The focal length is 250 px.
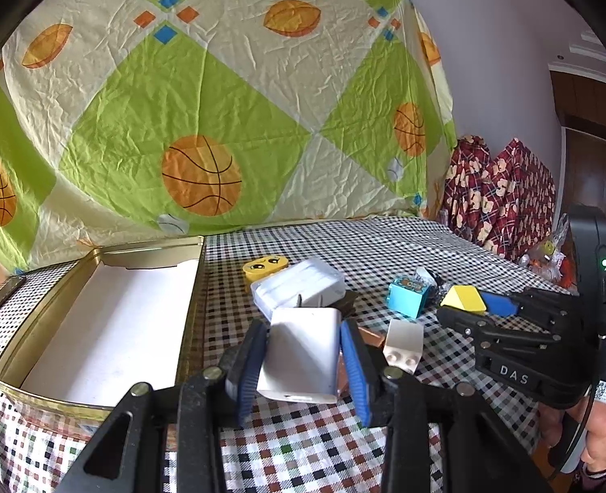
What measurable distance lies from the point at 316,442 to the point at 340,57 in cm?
66.7

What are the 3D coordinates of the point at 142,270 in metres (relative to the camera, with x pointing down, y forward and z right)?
(0.033, 0.321, -0.246)

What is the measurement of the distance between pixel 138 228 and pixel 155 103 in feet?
0.815

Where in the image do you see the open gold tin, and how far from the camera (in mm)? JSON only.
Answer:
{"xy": [189, 310], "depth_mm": 172}

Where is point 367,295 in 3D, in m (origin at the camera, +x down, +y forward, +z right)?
(0.061, 0.297, 0.081)

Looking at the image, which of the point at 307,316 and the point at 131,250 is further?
the point at 131,250

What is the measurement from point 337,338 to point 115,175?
46.8cm

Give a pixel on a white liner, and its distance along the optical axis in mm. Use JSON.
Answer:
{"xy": [116, 323], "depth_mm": 206}

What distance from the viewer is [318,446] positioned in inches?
4.66

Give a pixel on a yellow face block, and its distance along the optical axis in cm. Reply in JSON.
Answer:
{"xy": [265, 266], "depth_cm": 30.1}

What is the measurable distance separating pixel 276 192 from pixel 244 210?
0.250 feet

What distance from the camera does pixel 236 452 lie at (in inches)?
4.32

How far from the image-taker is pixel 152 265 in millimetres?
331

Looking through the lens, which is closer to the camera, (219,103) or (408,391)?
(408,391)

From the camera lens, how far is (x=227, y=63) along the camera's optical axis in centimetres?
36.7

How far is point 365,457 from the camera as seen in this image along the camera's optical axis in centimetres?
10.8

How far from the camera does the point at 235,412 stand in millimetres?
58

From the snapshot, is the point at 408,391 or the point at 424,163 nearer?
the point at 408,391

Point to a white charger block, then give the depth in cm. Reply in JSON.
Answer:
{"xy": [300, 355], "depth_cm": 10.4}

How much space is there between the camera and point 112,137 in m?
0.316

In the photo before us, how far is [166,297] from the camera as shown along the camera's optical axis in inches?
10.45
